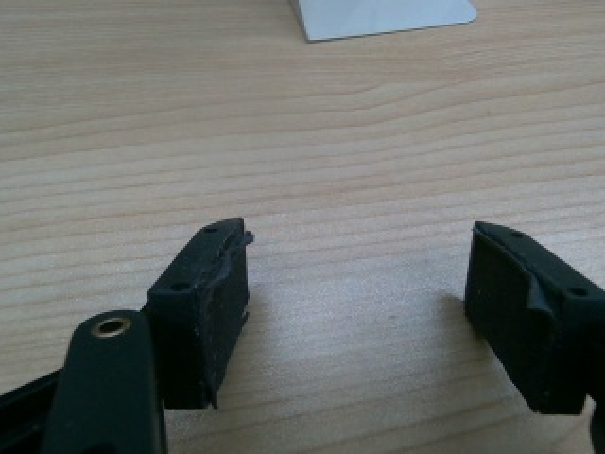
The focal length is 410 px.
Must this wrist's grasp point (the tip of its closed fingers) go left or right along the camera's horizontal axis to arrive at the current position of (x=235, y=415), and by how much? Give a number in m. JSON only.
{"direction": "left", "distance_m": 0.029}

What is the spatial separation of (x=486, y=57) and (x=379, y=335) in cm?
13.3

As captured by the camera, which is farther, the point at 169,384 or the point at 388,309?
the point at 388,309

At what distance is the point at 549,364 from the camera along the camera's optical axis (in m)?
0.065

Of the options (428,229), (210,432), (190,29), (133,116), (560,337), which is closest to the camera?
(560,337)

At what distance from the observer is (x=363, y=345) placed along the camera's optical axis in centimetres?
10.1

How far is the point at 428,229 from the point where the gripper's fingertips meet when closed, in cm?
2.5

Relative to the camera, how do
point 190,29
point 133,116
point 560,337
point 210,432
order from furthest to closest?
1. point 190,29
2. point 133,116
3. point 210,432
4. point 560,337

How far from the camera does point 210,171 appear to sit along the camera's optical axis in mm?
136

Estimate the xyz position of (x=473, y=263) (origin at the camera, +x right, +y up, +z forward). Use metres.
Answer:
(0.038, -0.008, 0.089)

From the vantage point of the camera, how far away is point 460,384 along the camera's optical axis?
0.095 meters

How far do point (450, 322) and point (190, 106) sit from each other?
0.117 meters

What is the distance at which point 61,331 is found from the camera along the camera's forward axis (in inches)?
4.15

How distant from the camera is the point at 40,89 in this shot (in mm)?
162

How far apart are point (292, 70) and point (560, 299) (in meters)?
0.135

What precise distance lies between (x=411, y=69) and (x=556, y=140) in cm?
6.2

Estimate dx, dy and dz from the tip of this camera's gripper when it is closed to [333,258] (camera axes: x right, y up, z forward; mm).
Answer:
(-5, -1, 3)

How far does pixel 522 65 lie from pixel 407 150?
0.244 feet

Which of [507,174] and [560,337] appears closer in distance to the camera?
[560,337]

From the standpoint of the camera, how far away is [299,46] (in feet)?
0.579

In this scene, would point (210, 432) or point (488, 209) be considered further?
point (488, 209)

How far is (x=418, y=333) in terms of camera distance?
4.04 inches

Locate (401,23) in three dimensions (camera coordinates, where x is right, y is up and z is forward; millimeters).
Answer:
(45, 92, 184)

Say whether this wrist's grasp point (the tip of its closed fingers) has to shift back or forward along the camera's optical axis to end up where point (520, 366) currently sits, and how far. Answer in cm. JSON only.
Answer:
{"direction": "back", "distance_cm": 4.0}

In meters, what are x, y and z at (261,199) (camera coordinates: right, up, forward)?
(-0.012, 0.009, 0.128)

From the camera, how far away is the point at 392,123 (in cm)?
14.7

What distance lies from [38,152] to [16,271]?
0.155 feet
